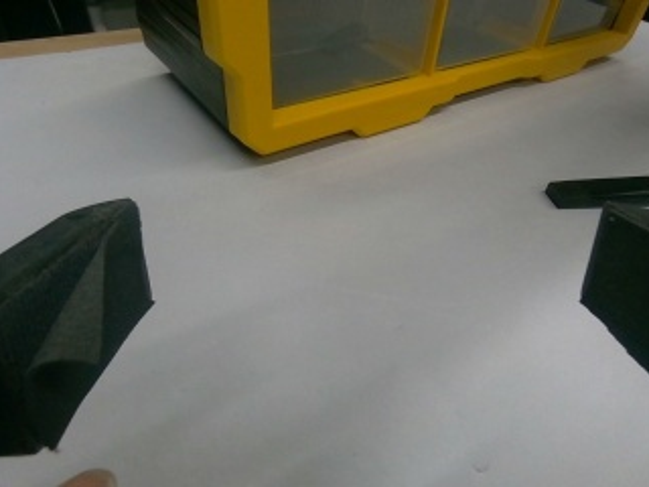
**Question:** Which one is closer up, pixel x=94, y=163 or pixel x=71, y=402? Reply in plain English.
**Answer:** Pixel x=71, y=402, it seems.

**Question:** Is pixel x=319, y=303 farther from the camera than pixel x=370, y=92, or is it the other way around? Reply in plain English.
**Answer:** Pixel x=370, y=92, it's more distant.

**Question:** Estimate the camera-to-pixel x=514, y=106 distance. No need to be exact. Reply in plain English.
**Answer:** I'd estimate 12 in.

